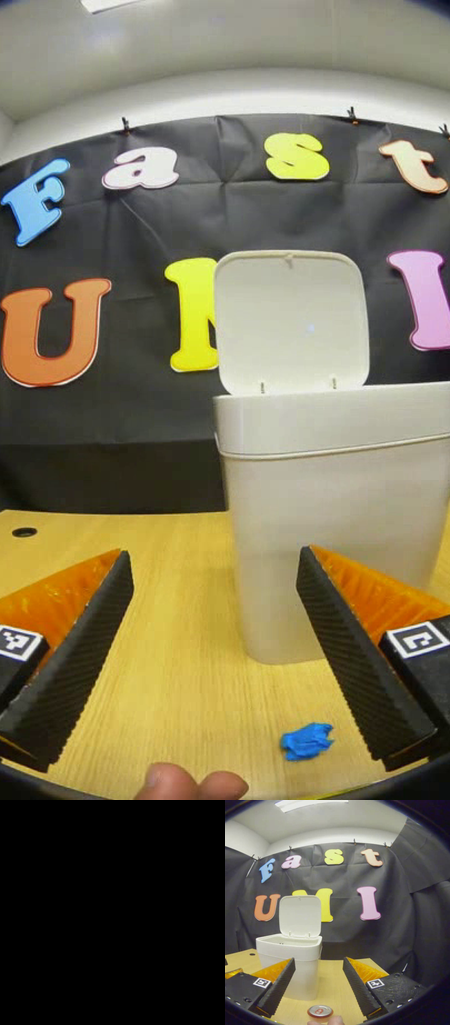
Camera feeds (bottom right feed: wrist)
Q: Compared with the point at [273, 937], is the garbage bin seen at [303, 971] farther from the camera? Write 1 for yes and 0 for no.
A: 0
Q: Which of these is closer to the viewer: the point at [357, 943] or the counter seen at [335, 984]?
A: the counter seen at [335, 984]
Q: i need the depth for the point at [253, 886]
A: about 83.8 cm
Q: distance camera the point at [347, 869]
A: about 85.3 cm
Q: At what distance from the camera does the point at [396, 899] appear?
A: about 76.3 cm
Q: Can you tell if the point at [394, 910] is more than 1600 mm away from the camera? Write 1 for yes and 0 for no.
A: 0
